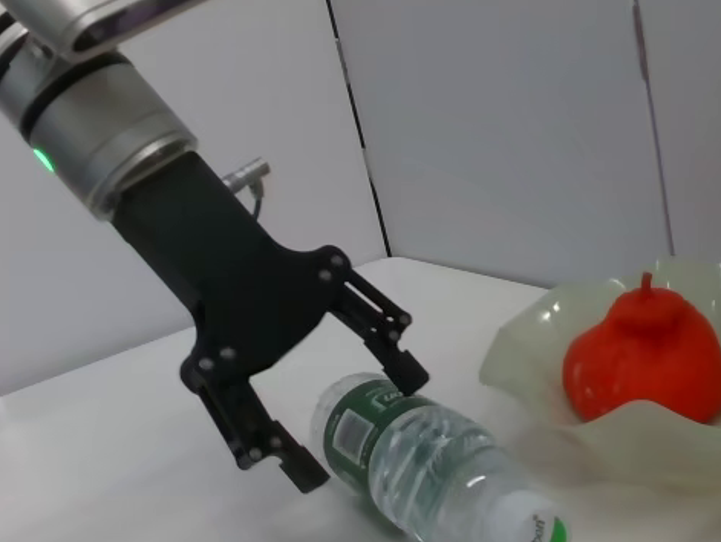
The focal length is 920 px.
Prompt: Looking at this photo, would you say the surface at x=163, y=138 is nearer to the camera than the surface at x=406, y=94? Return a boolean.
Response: true

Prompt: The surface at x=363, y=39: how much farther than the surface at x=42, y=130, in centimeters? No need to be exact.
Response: Compared with the surface at x=42, y=130, the surface at x=363, y=39 is farther from the lens by 51cm.

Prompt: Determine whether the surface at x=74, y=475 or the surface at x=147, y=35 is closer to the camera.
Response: Of the surface at x=74, y=475 and the surface at x=147, y=35, the one in front from the camera's view is the surface at x=74, y=475.

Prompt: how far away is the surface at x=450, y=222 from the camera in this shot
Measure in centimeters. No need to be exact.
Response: The z-distance from the camera to the surface at x=450, y=222 is 87cm.

